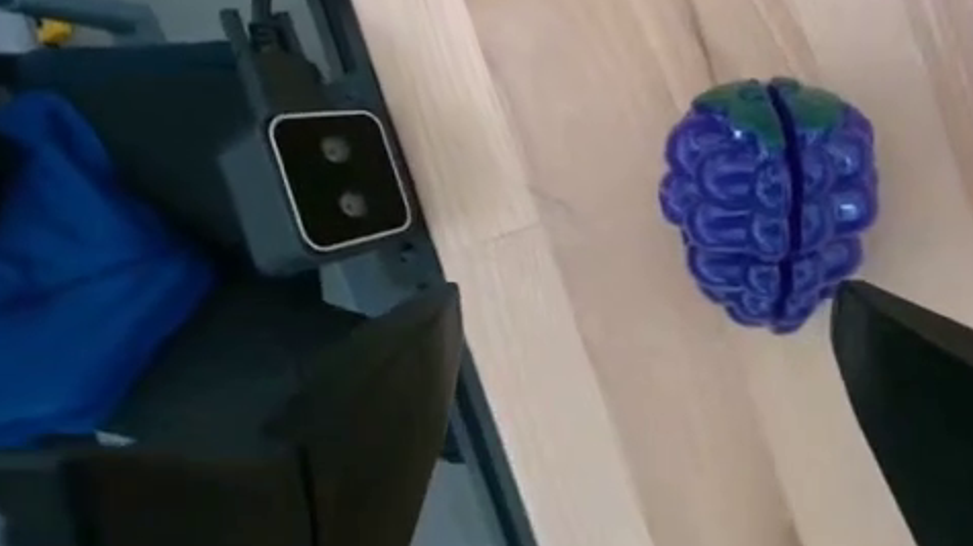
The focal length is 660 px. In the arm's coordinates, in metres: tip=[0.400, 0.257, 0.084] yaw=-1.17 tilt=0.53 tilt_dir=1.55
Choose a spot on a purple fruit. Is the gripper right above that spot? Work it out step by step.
Purple fruit: at (771, 178)
Where the gripper would land: (718, 256)
Offset right in the picture ≈ 0.011 m
Offset up in the picture ≈ 0.018 m
Picture right, in the arm's axes = (cos(yaw), sin(yaw)) = (cos(-1.17), sin(-1.17)) = (0.390, -0.921)
Picture up, in the arm's axes = (-sin(yaw), cos(yaw)) = (0.921, 0.390)
Move = offset right · picture right + offset up · picture up = 0.011 · (0.390, -0.921) + 0.018 · (0.921, 0.390) = (0.021, -0.003) m
Target = tip + move = (0.400, 0.257) + (0.021, -0.003) = (0.421, 0.254) m
Length of the move = √(0.021² + (-0.003)²) = 0.021 m
Lined up (within 0.02 m)? 0.021 ≥ 0.02, so no
